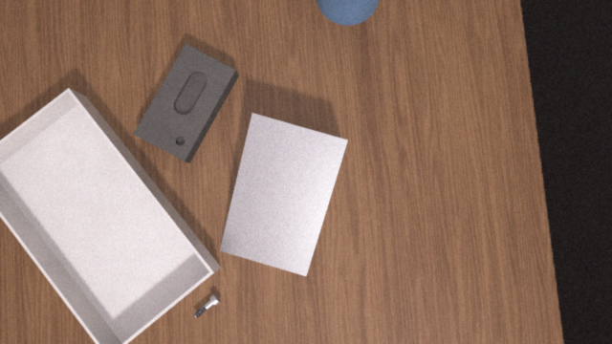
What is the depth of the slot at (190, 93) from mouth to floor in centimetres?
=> 0.4 cm
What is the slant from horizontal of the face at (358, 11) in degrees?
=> 90 deg
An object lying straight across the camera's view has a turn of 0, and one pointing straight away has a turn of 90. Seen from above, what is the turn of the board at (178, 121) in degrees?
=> 62 deg
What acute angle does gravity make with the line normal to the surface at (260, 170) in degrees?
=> 19 deg
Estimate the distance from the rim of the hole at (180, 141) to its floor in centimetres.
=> 0.4 cm
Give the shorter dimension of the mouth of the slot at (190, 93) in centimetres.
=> 1.7 cm
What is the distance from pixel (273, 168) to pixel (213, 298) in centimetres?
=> 12.2 cm
